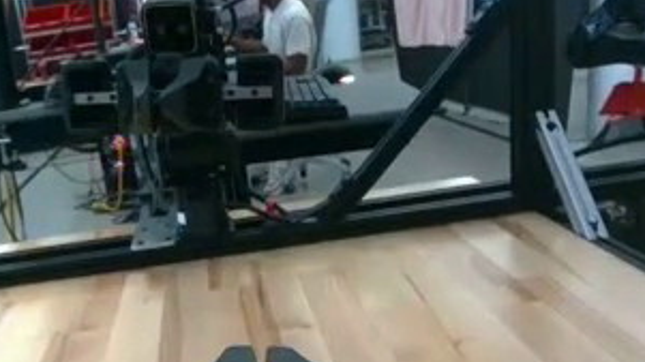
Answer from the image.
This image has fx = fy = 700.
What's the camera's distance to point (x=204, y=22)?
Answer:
598 millimeters from the camera.
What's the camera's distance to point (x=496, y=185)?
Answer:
845 millimeters from the camera.
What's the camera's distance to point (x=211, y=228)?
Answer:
756 millimeters from the camera.
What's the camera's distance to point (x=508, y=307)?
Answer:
577 millimeters from the camera.
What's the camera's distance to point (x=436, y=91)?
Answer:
772 millimeters from the camera.
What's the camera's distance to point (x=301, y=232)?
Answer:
774 millimeters from the camera.
